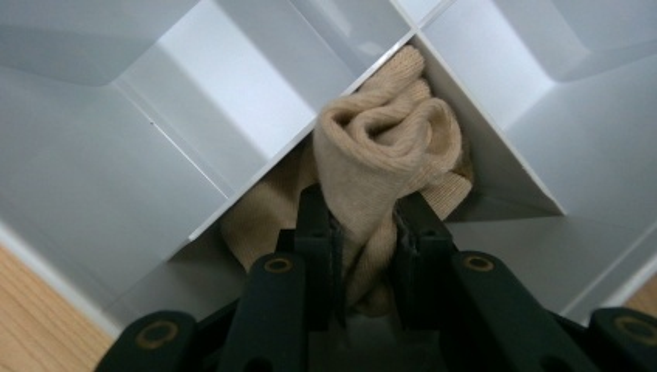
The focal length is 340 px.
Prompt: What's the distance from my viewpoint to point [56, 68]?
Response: 3.8 in

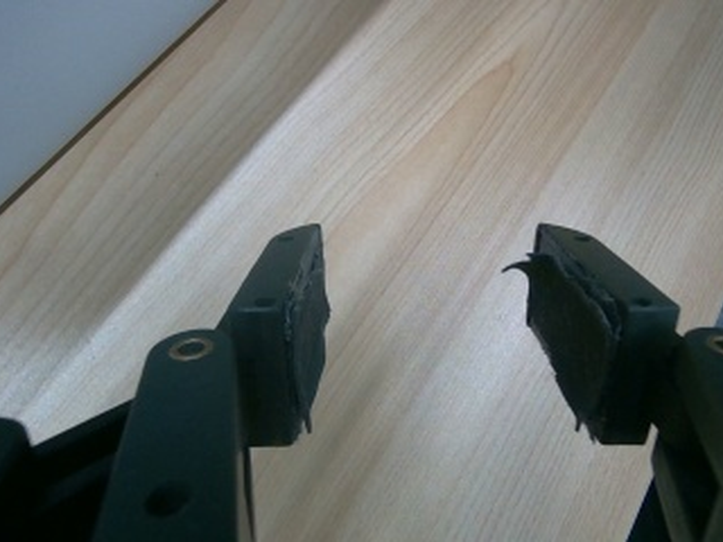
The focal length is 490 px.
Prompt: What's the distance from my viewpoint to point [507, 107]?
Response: 7.4 in

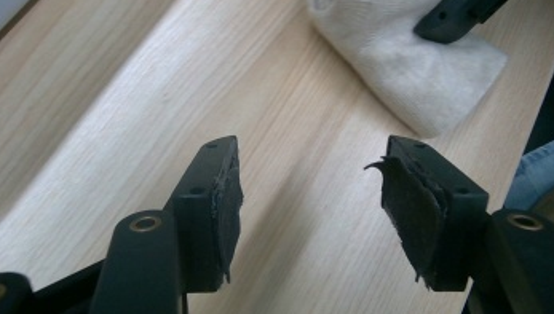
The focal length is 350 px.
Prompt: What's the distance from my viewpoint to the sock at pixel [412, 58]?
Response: 5.9 in

